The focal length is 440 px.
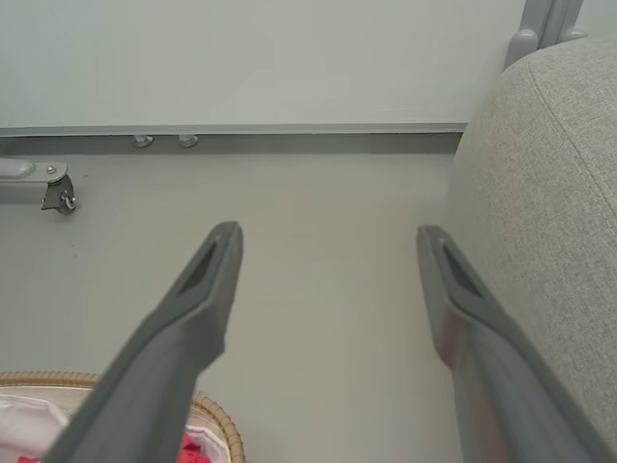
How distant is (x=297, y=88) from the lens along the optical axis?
2.323ft

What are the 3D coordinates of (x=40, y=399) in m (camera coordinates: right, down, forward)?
(-0.245, 0.154, 0.411)

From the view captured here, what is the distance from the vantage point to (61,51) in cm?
69.1

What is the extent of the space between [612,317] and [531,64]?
0.24 meters

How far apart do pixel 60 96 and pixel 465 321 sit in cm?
85.7

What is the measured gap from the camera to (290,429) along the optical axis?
50.6 centimetres

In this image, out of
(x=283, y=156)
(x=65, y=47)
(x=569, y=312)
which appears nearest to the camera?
(x=569, y=312)

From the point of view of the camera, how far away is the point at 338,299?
0.61 metres

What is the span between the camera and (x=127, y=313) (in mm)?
621

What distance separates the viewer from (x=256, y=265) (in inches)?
25.97

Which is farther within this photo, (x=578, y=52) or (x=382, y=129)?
(x=382, y=129)

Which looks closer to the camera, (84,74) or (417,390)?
(417,390)

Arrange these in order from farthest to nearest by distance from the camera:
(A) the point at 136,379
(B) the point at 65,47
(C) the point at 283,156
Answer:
(C) the point at 283,156
(B) the point at 65,47
(A) the point at 136,379

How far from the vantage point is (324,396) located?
0.53m

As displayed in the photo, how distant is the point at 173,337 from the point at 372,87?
67.9 centimetres

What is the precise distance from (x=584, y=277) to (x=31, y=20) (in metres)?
0.79

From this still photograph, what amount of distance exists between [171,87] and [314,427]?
561 millimetres

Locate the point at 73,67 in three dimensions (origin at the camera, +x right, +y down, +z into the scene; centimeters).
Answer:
(-38.9, -27.1, 71.0)

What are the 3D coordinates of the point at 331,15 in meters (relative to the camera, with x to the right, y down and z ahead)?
(0.034, -0.312, 0.617)

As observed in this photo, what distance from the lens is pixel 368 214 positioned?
2.332 ft

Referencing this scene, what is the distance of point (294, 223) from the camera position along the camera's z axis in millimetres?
709

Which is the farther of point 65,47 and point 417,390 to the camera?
point 65,47

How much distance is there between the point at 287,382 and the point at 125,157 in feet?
1.86
